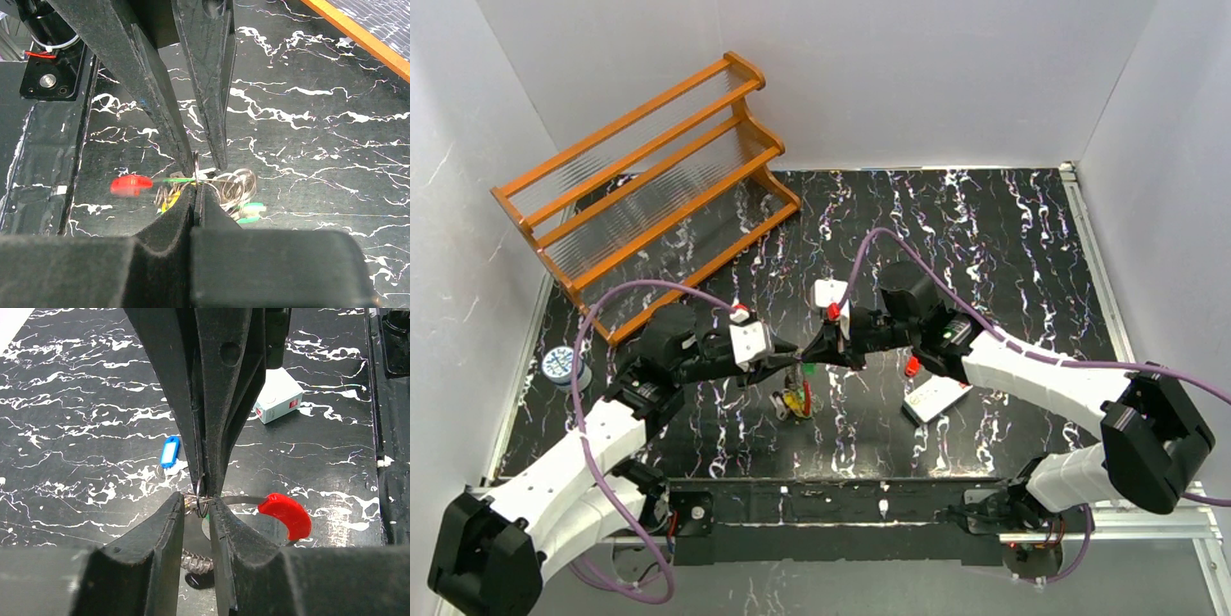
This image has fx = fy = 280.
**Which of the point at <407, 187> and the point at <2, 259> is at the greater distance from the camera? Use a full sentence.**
In terms of distance to the camera, between the point at <407, 187> and the point at <2, 259> the larger belongs to the point at <407, 187>.

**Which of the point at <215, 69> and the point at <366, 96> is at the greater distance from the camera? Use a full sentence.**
In terms of distance to the camera, between the point at <215, 69> and the point at <366, 96> the larger belongs to the point at <366, 96>.

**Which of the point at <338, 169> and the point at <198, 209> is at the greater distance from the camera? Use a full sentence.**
In terms of distance to the camera, between the point at <338, 169> and the point at <198, 209> the larger belongs to the point at <338, 169>.

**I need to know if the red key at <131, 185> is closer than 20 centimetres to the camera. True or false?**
False.

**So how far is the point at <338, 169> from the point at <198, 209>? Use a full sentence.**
distance from the point at <338, 169> to the point at <198, 209> is roughly 27.7 centimetres

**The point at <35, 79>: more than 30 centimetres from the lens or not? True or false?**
True.

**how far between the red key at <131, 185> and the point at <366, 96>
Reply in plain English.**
Straight-line distance, the red key at <131, 185> to the point at <366, 96>: 32.3 centimetres.

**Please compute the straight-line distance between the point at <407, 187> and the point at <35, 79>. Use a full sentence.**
The straight-line distance between the point at <407, 187> and the point at <35, 79> is 48.0 centimetres.

